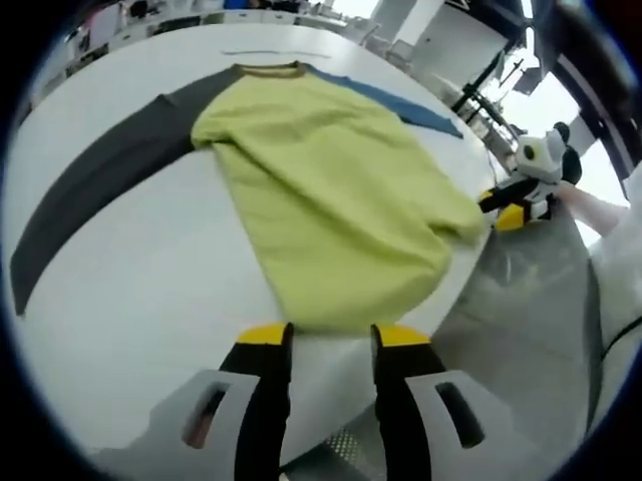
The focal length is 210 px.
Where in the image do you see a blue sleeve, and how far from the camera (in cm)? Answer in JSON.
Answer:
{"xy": [401, 105], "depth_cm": 37.5}

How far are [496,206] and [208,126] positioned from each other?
0.379 metres

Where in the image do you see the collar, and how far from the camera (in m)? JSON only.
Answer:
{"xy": [269, 69], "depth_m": 0.271}

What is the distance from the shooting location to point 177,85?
192 millimetres

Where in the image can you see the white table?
(130,301)

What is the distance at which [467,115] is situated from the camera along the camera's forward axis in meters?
1.464

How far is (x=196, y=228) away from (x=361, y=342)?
14.0cm

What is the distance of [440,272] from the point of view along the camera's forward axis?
0.170 m

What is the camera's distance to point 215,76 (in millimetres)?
221

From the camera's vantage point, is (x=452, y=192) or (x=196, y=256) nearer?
(x=196, y=256)

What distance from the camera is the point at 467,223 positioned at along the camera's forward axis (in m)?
0.208

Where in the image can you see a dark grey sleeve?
[100,180]

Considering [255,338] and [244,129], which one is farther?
[244,129]

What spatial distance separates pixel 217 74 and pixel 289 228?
0.296m

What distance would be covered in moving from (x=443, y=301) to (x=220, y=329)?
0.188 metres

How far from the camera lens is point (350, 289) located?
14.3 centimetres

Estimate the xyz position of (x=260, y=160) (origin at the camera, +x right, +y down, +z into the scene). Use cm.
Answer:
(-5.8, -6.2, 16.4)

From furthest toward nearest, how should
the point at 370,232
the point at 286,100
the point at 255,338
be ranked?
the point at 286,100 > the point at 370,232 > the point at 255,338

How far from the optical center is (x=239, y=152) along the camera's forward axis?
164 millimetres

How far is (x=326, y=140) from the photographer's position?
215 mm

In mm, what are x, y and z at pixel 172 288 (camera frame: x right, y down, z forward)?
(-100, 33, 105)
